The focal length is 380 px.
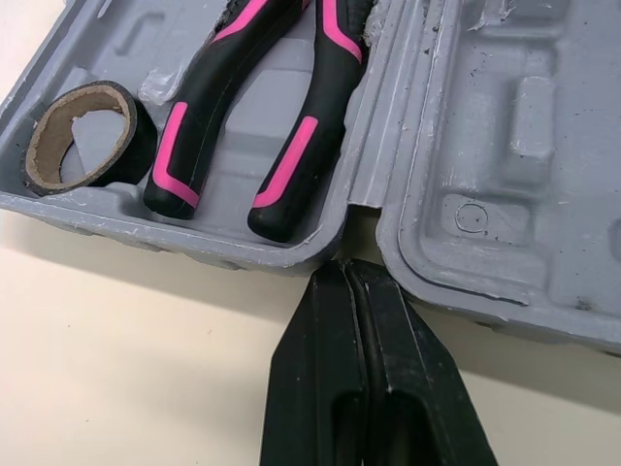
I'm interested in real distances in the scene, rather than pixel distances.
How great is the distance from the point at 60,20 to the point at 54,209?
8.6cm

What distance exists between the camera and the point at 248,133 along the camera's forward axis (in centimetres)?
11.9

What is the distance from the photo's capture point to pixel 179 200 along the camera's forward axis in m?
0.108

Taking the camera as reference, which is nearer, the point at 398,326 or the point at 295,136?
the point at 398,326

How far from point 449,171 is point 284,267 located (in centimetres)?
4.9

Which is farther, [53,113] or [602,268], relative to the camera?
[53,113]

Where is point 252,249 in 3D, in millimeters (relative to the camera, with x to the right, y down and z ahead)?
(-13, 3, 86)

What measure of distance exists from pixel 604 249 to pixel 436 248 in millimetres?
38

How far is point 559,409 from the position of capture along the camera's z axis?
8.1 cm

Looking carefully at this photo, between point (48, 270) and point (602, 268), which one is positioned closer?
point (602, 268)

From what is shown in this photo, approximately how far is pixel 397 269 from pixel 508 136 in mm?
49

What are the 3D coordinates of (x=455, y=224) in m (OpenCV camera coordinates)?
(0.034, -0.002, 0.092)

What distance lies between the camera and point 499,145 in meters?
0.097

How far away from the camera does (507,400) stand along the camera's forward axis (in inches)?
3.28

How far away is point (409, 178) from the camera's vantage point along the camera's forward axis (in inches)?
3.34

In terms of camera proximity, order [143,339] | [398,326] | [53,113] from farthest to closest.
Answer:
[53,113], [143,339], [398,326]

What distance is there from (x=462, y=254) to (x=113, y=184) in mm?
99

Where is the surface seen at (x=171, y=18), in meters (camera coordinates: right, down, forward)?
(-0.054, -0.082, 0.145)

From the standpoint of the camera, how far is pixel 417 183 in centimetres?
8.4

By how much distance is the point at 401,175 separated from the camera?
3.35 inches

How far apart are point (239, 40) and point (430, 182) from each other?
0.076 metres

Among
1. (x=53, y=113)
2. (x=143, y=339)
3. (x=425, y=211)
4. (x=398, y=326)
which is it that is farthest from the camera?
(x=53, y=113)

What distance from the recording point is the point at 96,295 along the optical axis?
116mm
